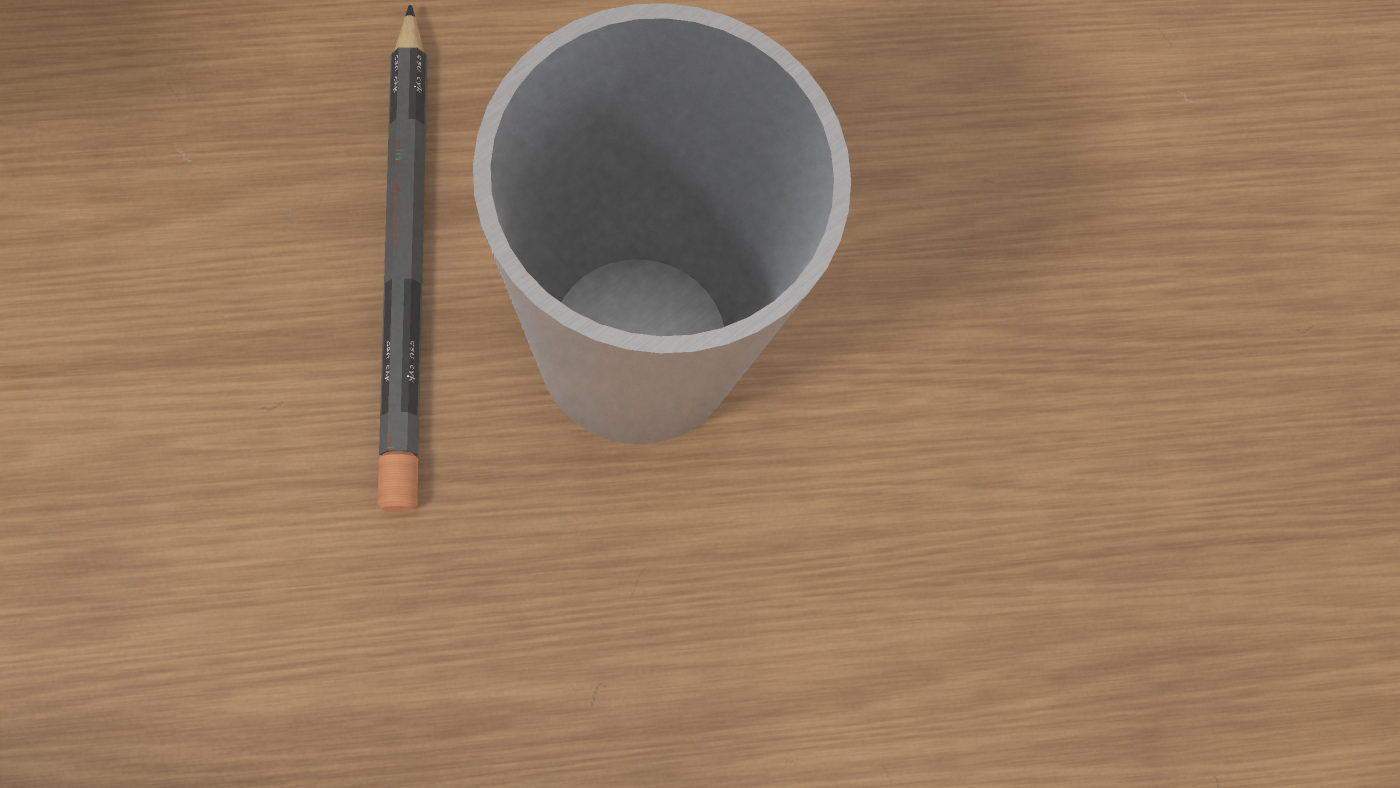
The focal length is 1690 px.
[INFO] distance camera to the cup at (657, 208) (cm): 36.5
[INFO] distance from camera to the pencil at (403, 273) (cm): 37.9
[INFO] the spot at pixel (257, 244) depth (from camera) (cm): 38.6
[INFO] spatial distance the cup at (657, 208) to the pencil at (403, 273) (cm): 6.0
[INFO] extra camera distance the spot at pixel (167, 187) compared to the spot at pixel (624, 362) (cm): 9.5
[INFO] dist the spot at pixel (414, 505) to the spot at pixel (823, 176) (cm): 12.4
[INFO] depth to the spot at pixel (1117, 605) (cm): 37.9
